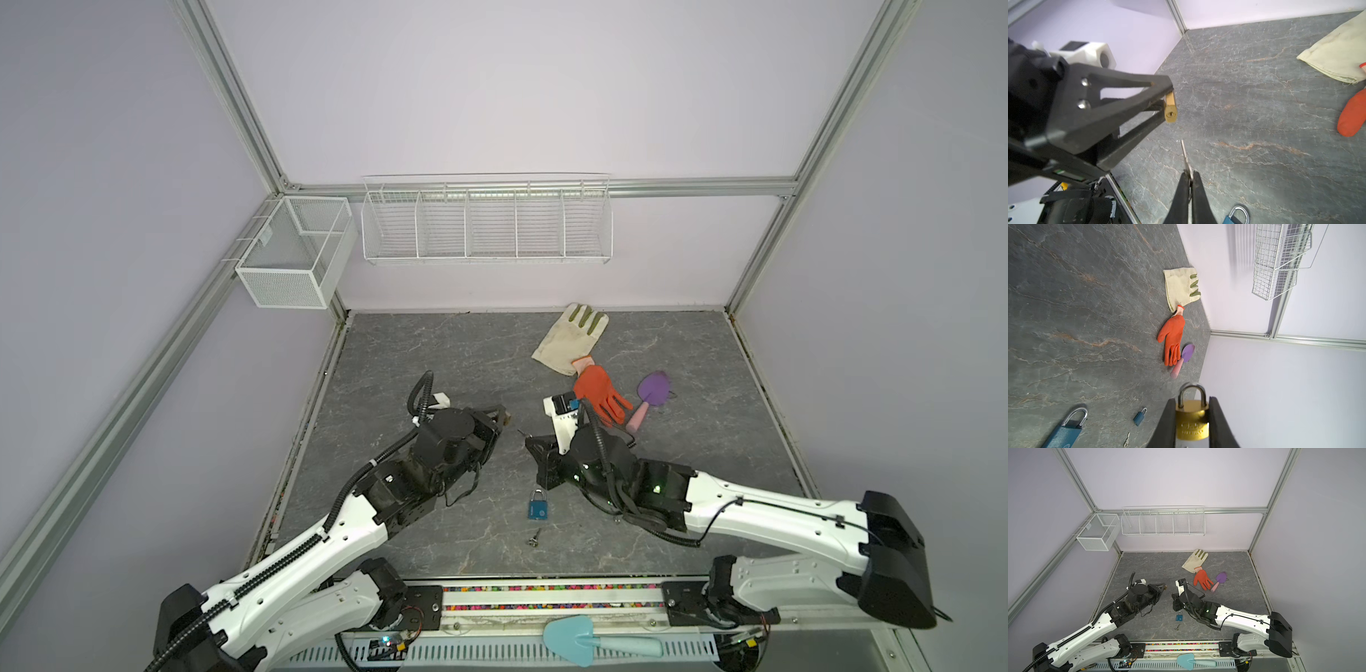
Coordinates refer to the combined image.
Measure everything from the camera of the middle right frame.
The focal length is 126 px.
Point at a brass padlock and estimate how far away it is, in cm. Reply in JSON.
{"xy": [1191, 419], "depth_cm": 7.2}
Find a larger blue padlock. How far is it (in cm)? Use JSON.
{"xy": [1064, 431], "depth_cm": 19.7}
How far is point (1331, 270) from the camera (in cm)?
42.8
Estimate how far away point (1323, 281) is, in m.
0.464
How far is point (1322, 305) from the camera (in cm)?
54.4
